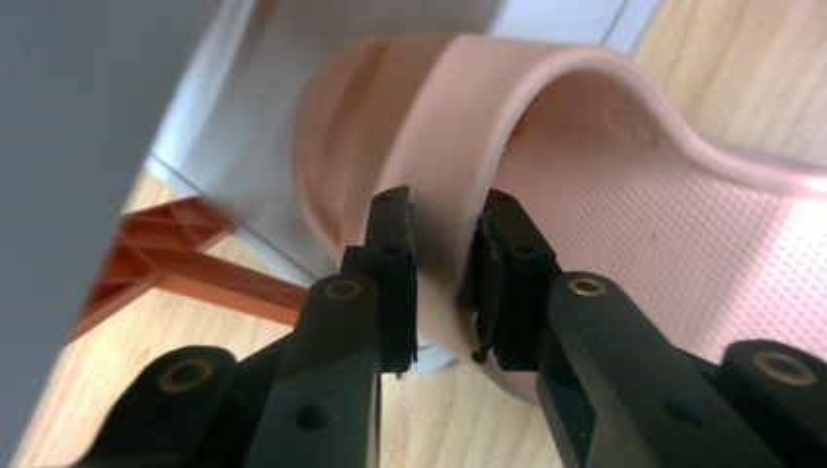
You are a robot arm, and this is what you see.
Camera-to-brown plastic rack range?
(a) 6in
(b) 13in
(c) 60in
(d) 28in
(a)
